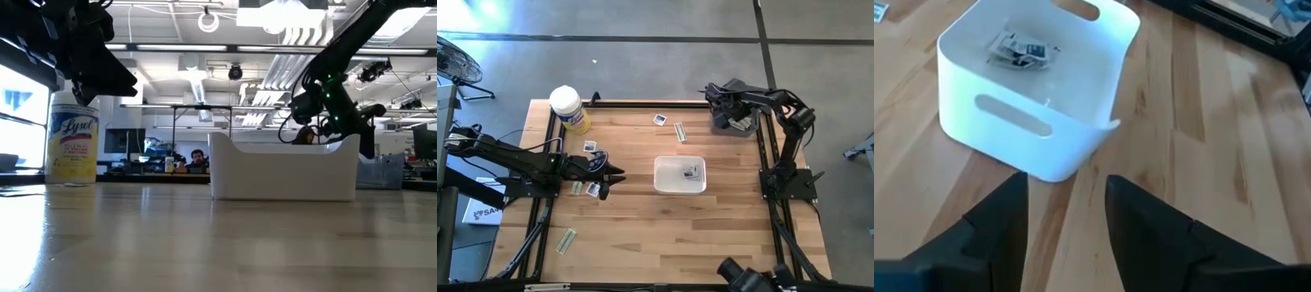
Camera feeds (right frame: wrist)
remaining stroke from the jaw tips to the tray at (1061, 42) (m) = 0.316
